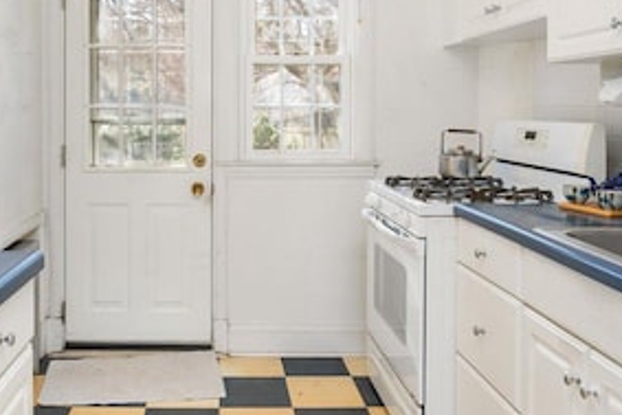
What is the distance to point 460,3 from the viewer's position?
310 cm

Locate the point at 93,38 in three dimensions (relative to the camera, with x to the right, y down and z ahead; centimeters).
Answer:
(-112, -87, 318)

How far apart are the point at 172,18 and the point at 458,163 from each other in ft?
5.12

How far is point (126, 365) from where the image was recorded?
3.15 metres

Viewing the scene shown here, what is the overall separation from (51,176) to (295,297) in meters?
1.39

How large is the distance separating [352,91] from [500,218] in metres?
1.52

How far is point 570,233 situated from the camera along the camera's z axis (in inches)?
73.0

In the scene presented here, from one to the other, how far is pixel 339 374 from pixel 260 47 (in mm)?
1665

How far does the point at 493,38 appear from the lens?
3.03 meters

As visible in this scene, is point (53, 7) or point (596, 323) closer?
point (596, 323)

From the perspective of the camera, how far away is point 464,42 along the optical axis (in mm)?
3156

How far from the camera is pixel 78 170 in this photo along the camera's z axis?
3221 mm

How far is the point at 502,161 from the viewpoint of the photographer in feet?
9.62

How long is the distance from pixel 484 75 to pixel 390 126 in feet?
1.74

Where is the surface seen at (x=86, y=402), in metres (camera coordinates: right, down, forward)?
(-0.96, 0.82, 2.76)

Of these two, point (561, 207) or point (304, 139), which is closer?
point (561, 207)

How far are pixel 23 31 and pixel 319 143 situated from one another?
1.58 metres

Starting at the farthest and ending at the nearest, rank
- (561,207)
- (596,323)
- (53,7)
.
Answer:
(53,7)
(561,207)
(596,323)

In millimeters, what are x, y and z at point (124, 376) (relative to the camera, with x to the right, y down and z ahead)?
(-875, 777, 3028)

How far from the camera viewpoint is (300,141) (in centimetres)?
342

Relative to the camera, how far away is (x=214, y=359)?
10.9 feet

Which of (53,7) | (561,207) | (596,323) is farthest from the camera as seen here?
(53,7)

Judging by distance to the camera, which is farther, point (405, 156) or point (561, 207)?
point (405, 156)
